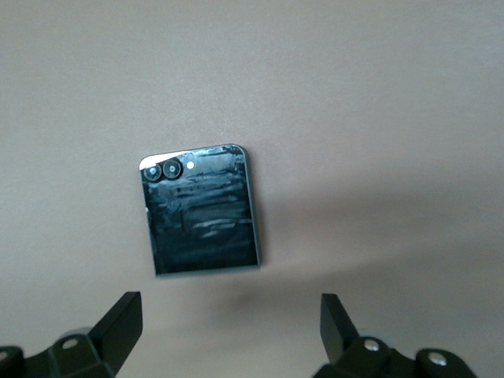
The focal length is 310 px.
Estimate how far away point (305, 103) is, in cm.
20.8
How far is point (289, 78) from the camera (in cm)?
20.8
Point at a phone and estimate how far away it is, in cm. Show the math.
Location: (197, 189)
Edge pixels: (191, 149), (207, 271)
Apparent span = sqrt((207 - 191)**2 + (271 - 149)**2) = 123 px
Real span ~ 8.5 cm
Distance = focal length * real span / apparent span = 310 * 8.5 / 123 = 21.4 cm
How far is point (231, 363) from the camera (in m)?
0.23
